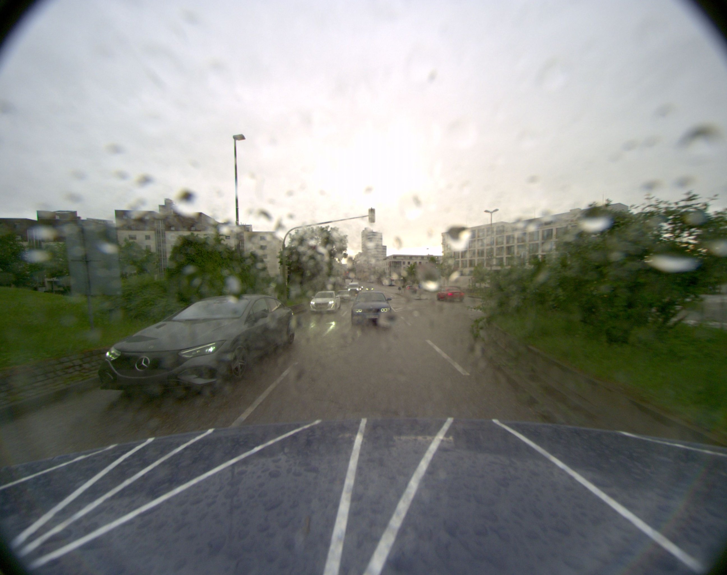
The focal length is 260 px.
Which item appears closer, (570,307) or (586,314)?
(586,314)

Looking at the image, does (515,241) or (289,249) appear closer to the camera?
(289,249)

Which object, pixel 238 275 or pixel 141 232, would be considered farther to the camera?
pixel 141 232

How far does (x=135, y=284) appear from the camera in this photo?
9.35m

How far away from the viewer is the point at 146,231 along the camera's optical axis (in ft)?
233

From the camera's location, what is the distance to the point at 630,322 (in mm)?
3429

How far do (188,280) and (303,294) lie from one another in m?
18.3

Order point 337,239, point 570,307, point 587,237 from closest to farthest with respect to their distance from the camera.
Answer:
point 587,237 → point 570,307 → point 337,239

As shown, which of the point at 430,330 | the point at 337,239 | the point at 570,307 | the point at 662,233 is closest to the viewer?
the point at 662,233

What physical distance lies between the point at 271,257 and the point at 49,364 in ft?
250

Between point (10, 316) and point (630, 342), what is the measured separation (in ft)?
48.0

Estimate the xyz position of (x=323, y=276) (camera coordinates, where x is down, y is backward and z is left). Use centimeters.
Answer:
(-231, -4359, 711)

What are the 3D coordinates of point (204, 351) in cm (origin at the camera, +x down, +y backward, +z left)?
(94, -395, 248)

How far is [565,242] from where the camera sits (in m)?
4.30

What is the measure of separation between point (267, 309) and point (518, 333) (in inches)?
219

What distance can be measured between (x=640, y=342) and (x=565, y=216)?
286ft

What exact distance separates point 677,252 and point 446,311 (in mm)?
13158

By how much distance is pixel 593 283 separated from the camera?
369cm

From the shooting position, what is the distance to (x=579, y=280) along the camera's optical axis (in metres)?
4.07

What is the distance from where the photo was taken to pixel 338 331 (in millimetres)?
9925

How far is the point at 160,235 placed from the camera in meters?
73.1

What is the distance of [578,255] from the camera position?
4.14m

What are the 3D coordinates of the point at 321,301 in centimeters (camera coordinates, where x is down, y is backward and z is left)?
(73, -1680, 284)
